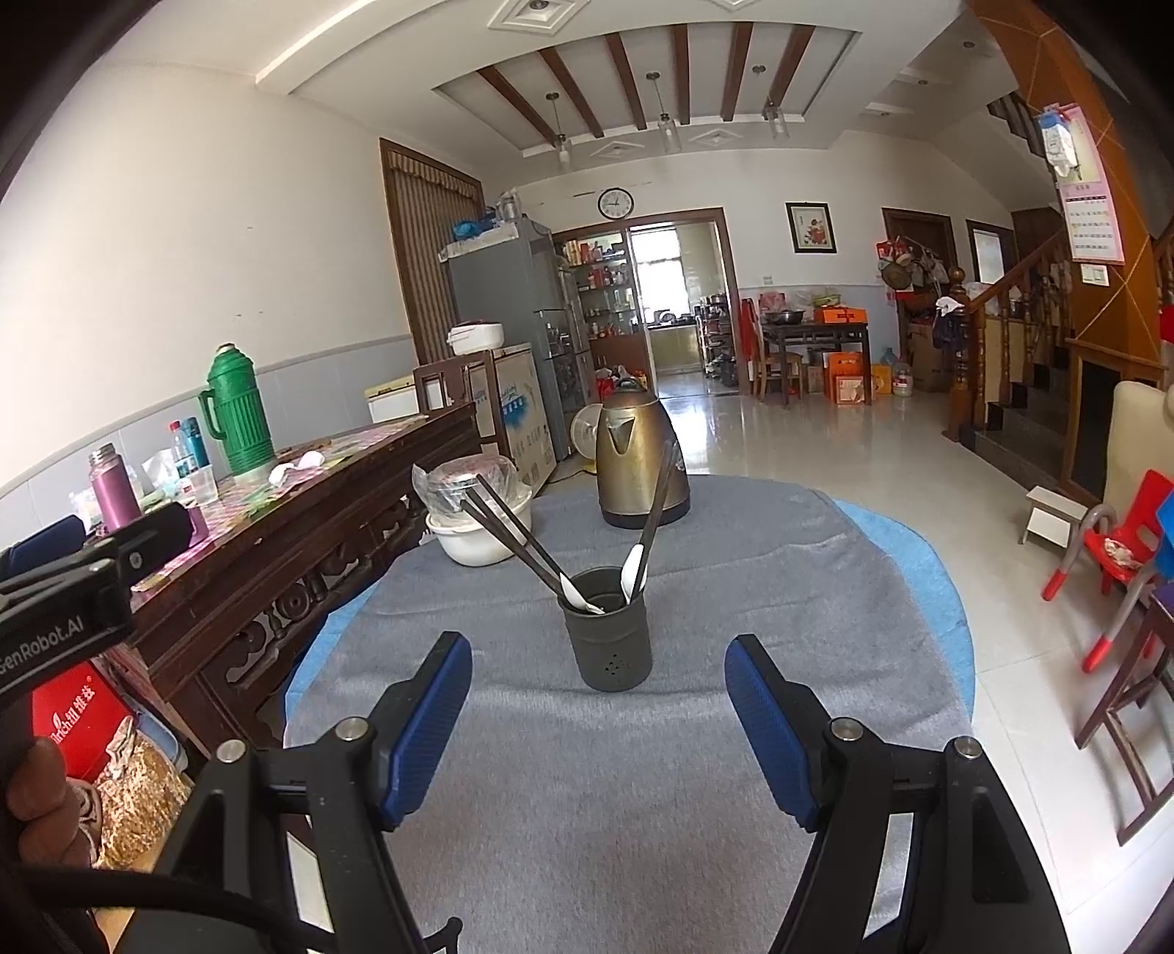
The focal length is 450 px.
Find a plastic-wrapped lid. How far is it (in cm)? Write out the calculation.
Pixel: (442, 488)
Endpoints: (419, 496), (519, 477)
Size in the image = sqrt((519 - 419)^2 + (496 - 477)^2) = 102 px
Real size ≈ 16.3 cm
Depth = focal length * real size / size in the image = 450 * 16.3 / 102 = 71.9 cm
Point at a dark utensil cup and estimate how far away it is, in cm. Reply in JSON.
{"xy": [613, 650], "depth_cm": 39.4}
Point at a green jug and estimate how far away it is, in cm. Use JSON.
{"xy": [234, 412], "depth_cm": 74.2}
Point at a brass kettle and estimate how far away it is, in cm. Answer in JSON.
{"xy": [633, 428], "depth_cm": 67.1}
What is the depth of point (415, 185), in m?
2.313
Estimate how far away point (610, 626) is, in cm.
38.0
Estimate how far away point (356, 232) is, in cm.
185.1
